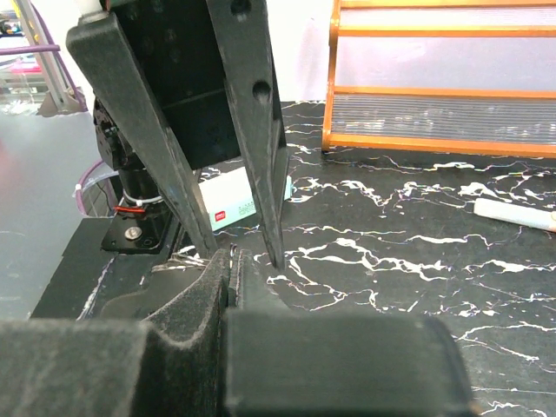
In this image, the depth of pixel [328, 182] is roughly 0.503 meters.
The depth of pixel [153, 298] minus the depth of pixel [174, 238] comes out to -0.068 meters.
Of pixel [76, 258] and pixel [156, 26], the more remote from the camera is pixel [76, 258].
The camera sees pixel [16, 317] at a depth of 0.348 meters.
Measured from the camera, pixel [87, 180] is 0.517 meters away.
